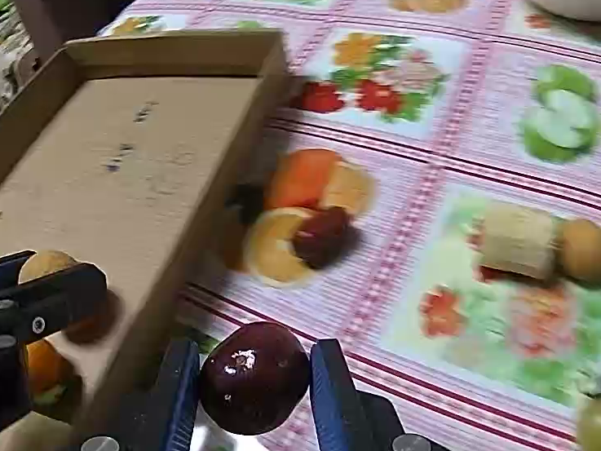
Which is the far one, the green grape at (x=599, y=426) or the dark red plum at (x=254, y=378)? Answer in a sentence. From the camera's viewpoint, the farther of the green grape at (x=599, y=426) and the dark red plum at (x=254, y=378) is the green grape.
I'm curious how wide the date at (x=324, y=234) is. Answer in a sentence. Width-wise, the date at (x=324, y=234) comes in at 1.2 inches.
